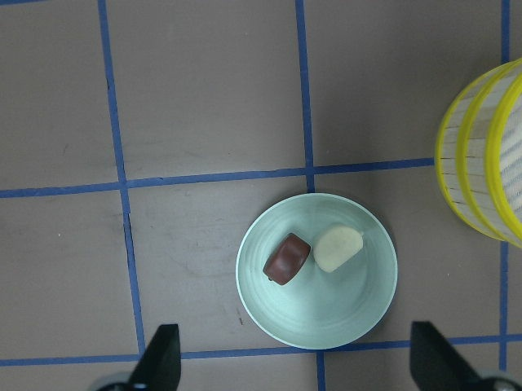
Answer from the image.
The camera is 19 inches above the tabletop.
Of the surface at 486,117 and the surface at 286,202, the surface at 486,117 is higher.
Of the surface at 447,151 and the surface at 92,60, the surface at 92,60 is lower.
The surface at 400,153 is 0 inches above the tabletop.
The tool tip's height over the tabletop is 13 inches.
